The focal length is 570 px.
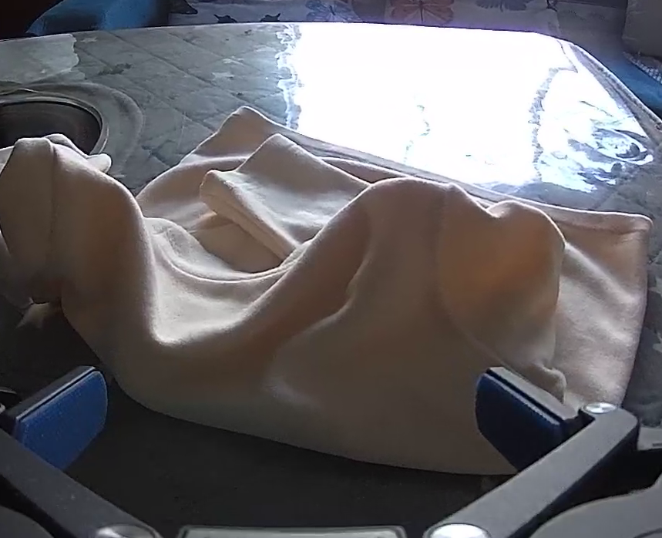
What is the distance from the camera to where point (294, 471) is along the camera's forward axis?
0.204 metres

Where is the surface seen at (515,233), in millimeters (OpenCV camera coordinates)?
(80, -14, 238)

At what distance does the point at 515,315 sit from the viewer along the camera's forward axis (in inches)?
9.25

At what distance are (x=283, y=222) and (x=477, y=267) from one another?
109mm

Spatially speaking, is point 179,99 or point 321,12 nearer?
point 179,99

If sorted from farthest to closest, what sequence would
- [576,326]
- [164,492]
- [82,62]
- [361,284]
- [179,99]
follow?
[82,62], [179,99], [576,326], [361,284], [164,492]

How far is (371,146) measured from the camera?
40.2cm

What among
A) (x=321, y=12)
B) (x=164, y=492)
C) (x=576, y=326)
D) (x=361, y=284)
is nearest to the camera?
(x=164, y=492)

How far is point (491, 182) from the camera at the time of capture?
14.52 inches

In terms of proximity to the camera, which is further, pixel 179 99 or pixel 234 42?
pixel 234 42

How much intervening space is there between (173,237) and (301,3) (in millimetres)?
1597

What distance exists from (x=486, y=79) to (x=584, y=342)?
352 mm

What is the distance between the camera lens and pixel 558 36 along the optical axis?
1.727 m

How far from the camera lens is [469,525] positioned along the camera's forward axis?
6.4cm

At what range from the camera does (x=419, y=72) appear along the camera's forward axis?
525 millimetres

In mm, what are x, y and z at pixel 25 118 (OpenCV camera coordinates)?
(-273, -133, 446)

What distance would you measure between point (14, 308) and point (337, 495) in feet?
0.632

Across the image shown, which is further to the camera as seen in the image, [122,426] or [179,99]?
[179,99]

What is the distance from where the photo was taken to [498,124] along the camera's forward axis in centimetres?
43.9

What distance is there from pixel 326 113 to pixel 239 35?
246mm

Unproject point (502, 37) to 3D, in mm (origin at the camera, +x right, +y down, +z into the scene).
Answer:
(216, -282, 643)

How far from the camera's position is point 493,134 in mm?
426

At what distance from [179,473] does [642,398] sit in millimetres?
203
